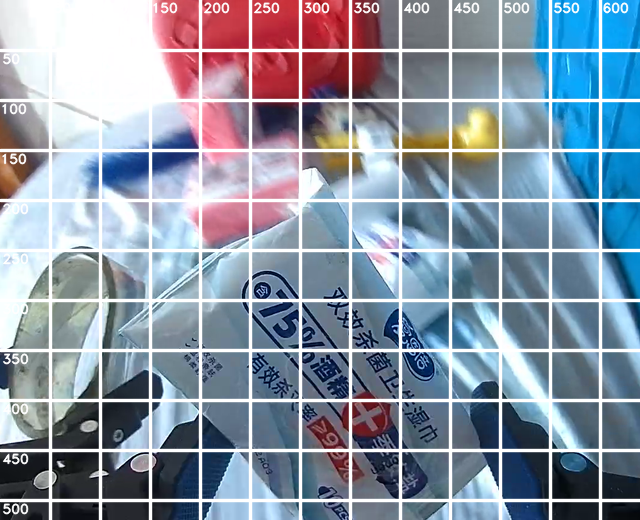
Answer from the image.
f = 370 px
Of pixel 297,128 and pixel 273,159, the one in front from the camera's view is pixel 273,159.
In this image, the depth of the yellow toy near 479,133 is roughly 33.0 cm.
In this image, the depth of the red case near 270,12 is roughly 36.9 cm.
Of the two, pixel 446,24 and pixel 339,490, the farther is pixel 446,24.
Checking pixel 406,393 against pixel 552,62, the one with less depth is pixel 406,393.
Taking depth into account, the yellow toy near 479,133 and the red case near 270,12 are 27.4 cm apart.
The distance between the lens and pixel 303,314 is 9.5 cm.
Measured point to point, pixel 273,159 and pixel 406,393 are 27.5 cm apart.
